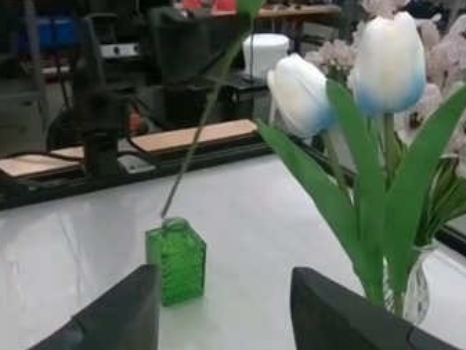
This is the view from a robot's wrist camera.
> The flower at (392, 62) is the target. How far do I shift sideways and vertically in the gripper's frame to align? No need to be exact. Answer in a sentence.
In the tool frame, pointing the fingers straight at the flower at (392, 62) calls for a shift of 0.08 meters right and 0.04 meters up.
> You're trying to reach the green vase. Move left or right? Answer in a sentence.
For alignment with the green vase, the direction of travel is left.
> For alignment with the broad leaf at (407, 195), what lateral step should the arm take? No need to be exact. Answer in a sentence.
The lateral offset of the broad leaf at (407, 195) from the gripper fingertips is 0.10 meters right.
